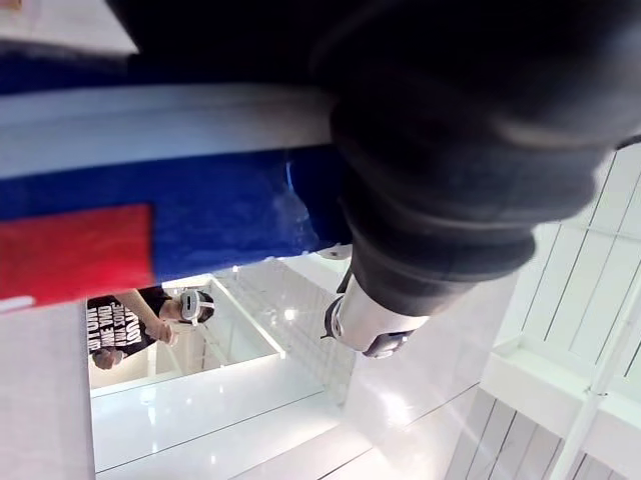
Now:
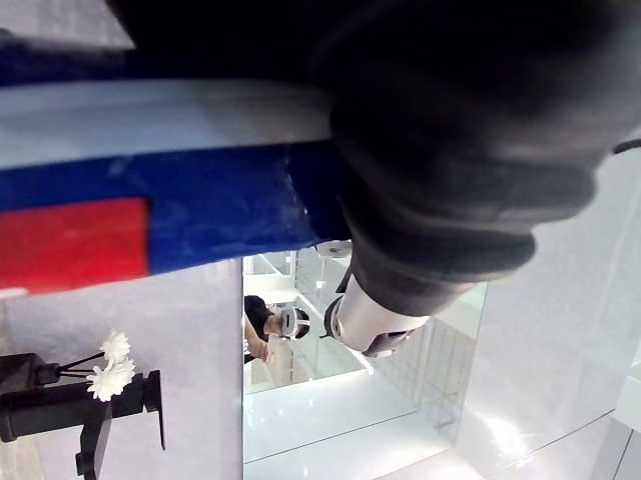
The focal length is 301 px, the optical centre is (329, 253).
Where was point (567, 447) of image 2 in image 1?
[444, 415]
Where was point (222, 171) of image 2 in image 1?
on the gripper
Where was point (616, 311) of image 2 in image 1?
[489, 297]
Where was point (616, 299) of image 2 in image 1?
[490, 287]
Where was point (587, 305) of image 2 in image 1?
hidden
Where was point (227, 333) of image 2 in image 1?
[65, 321]
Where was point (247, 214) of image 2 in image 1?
on the gripper
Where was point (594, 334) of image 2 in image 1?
[471, 317]
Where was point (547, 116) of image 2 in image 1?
on the gripper
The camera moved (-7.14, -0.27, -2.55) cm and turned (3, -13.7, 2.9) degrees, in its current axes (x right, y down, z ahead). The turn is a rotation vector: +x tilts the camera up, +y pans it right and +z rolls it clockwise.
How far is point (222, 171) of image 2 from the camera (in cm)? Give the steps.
Same point in image 1: it moves with the camera, so can't triangulate
Estimated depth ≈ 6.3 cm
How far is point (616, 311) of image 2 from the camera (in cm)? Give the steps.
Same point in image 1: (489, 297)
Lens distortion: small
With the camera's turn undone = (489, 297) rotated by (-3, 13.7, -2.9) degrees = (602, 311)
Parallax in x = 602 − 616 = -14 px
Pixels from centre = 602 − 329 = 273 px
Depth = (focal length × move right − pixels from centre × move ahead) / parallax = (301 × (-7.14) − 273 × (-2.55)) / (-14) = (-2149.14 − (-696.15)) / (-14) = -1452.99 / (-14) = 103.8 cm
